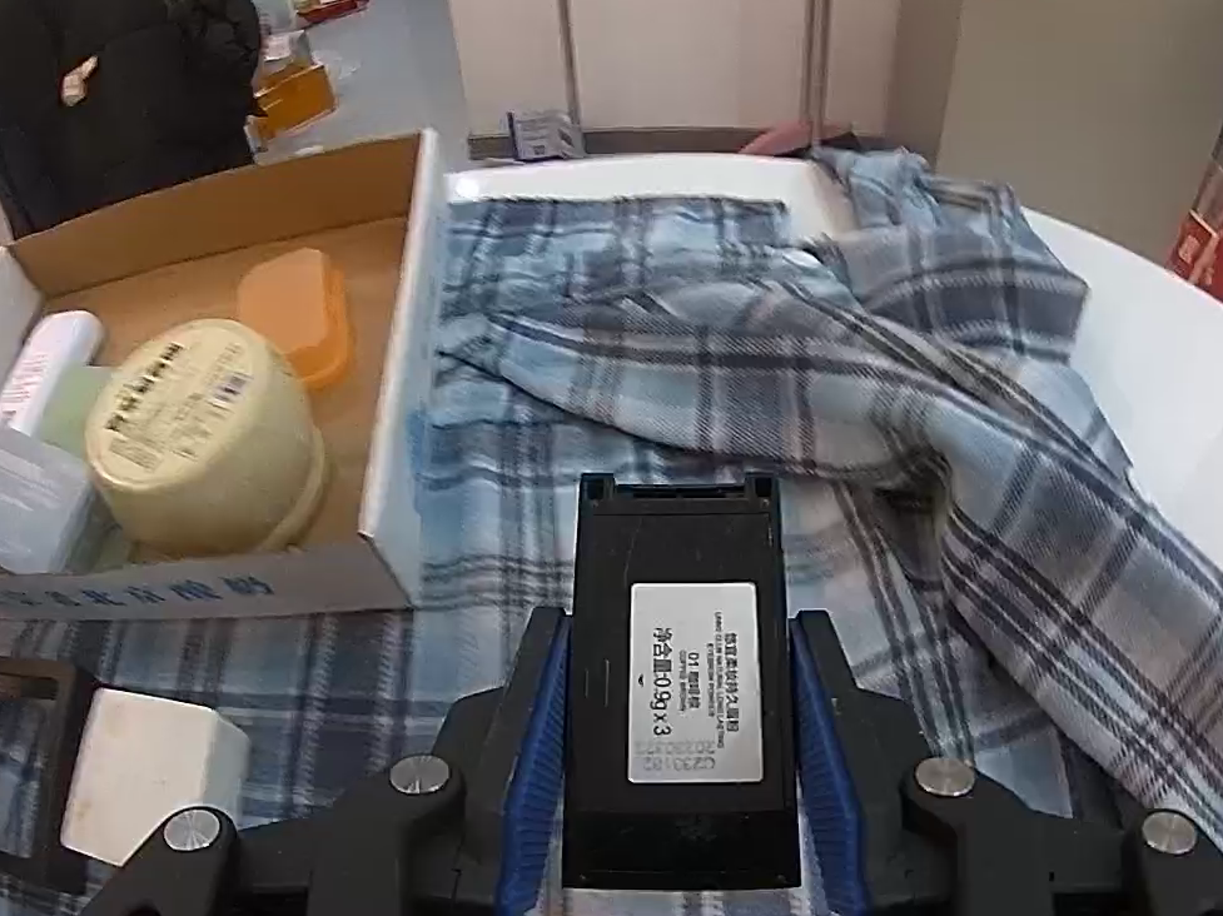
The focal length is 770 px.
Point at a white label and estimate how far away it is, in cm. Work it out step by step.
Pixel: (697, 706)
Opposite edges: (631, 682), (760, 682)
Size in pixels = 760 - 631 = 129 px
Real size ≈ 1.8 cm
Depth = focal length · real size / size in pixels = 770 · 1.8 / 129 = 10.7 cm
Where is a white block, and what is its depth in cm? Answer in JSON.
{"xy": [148, 757], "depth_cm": 15.0}
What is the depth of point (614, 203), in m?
0.320
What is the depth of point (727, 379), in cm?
23.0
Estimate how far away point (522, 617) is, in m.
0.198
